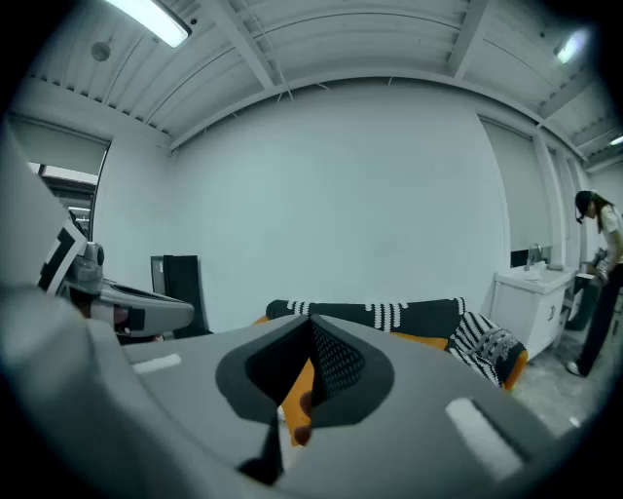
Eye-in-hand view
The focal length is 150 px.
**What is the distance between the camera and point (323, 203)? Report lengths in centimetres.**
106.4 cm

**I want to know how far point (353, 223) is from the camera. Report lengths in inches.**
39.8 in

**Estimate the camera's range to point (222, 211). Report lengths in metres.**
1.328 m

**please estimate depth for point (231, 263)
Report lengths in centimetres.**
129.8 cm

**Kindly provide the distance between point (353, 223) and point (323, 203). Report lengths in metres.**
0.268 m

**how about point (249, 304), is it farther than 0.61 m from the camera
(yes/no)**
yes

